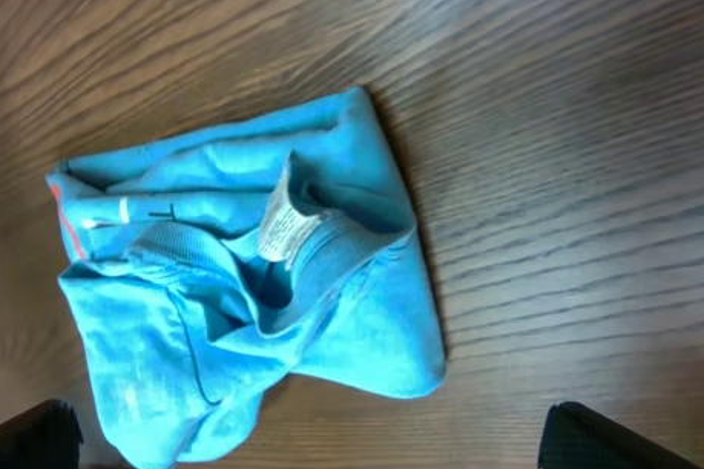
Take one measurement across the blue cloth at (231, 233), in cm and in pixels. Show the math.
Physical span ≈ 13.2 cm
Edges: (202, 130), (275, 382)
Span in the image = √((275 − 202)² + (382 − 130)²) = 262 px
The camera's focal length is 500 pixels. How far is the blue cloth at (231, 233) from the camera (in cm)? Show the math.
Distance = focal length × physical span / span in the image = 500 × 13.2 / 262 = 25.2 cm
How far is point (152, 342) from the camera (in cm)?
24.4
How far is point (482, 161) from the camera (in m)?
0.202
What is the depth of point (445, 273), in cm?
23.7
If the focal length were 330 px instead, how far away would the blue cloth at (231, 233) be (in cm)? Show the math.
Distance = focal length × physical span / span in the image = 330 × 13.2 / 262 = 16.6 cm
